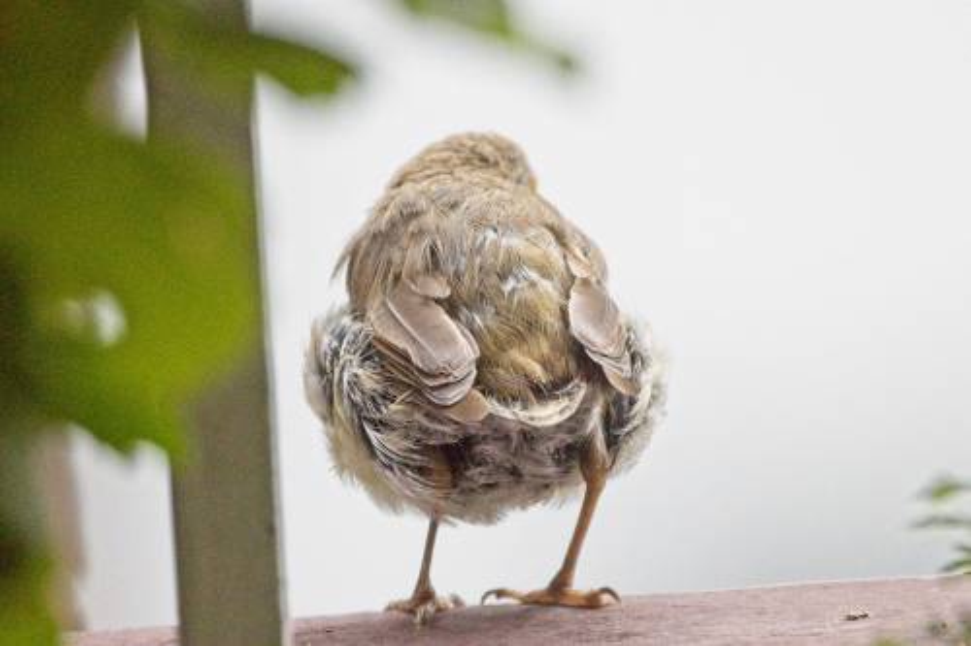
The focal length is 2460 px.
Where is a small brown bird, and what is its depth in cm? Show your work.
Location: (480, 359)
Edge pixels: (437, 142), (527, 600)
Apparent span = √((527 - 437)² + (600 - 142)²) = 467 px
True span ≈ 10.3 cm
Distance from the camera = focal length × true span / apparent span = 2460 × 10.3 / 467 = 54.3 cm
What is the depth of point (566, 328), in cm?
53.6
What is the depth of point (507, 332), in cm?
53.0
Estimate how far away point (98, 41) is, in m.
0.225
